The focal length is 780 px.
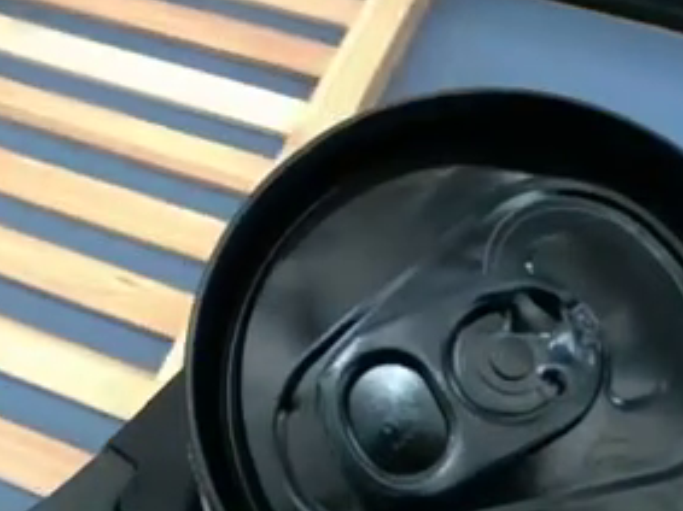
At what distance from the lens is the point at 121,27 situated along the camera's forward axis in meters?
0.301

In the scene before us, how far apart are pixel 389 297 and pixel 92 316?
0.604 feet

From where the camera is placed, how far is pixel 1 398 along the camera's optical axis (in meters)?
0.234

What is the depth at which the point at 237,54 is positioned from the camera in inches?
11.34

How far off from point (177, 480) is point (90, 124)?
227 millimetres

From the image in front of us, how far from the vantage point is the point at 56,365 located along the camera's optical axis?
235 mm

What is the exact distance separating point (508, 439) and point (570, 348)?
0.011 m

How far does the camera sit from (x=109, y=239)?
0.256 m

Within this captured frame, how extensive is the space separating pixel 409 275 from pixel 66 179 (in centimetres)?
21.2

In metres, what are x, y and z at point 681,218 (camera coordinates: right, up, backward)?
(0.036, 0.004, -0.080)

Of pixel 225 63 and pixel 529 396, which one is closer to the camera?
pixel 529 396

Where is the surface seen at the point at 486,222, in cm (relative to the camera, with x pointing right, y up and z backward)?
(1.5, 0.3, -8.0)

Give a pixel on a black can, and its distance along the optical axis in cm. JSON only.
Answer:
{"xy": [508, 382], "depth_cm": 7.1}

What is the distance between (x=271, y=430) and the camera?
76mm

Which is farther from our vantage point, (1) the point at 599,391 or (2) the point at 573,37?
(2) the point at 573,37

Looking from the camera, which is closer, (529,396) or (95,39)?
(529,396)

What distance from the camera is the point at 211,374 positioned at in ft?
0.250

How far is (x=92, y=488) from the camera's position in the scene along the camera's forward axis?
0.226 ft
